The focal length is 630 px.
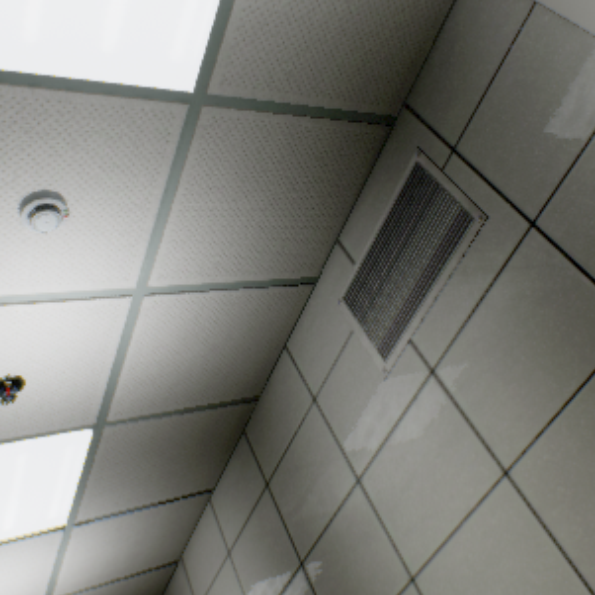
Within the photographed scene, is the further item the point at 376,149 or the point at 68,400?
the point at 68,400

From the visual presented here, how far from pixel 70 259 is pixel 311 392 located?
5.15 feet

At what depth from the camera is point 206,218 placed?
108 inches

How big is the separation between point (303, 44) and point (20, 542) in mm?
3403

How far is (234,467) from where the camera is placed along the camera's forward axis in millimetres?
4443

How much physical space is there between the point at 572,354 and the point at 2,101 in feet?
6.83

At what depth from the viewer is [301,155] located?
2717 millimetres

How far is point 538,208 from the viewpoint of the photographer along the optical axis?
226cm

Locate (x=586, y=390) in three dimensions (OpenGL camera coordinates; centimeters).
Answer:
(97, -29, -219)

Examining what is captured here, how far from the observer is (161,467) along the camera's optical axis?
414 cm

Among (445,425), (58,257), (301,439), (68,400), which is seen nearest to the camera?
(58,257)

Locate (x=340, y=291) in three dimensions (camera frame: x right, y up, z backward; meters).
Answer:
(0.22, 0.05, -3.28)

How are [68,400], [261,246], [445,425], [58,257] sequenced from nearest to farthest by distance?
[58,257] < [445,425] < [261,246] < [68,400]

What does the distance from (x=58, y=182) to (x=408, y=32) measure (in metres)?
1.51

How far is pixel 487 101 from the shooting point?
240cm

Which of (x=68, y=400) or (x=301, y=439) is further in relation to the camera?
(x=301, y=439)

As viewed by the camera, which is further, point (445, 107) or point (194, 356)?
point (194, 356)

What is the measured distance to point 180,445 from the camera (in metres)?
4.05

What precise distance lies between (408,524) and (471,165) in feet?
5.34

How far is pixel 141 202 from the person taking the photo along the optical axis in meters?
2.53

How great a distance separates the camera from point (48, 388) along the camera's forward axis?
3.12 metres

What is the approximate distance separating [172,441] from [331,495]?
1.05 m

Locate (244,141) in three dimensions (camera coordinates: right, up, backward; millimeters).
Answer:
(-220, 650, -2524)
